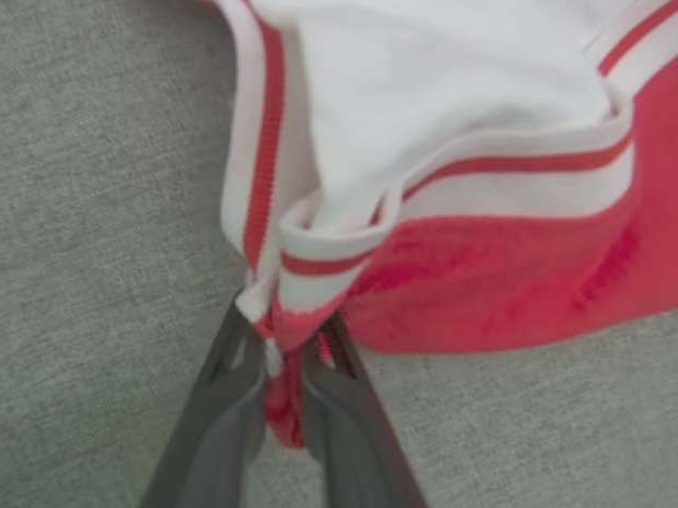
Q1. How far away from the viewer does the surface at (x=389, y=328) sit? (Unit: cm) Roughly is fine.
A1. Roughly 13 centimetres.

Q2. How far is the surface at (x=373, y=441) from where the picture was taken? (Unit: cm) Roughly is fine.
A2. Looks like 7 centimetres.

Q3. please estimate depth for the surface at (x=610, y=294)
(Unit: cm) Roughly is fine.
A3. 14 centimetres or so.

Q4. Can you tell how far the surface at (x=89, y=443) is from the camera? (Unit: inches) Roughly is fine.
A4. Depth: 4 inches.

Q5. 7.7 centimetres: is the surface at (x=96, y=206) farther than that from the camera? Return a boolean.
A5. true

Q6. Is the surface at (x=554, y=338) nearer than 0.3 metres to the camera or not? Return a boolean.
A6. true

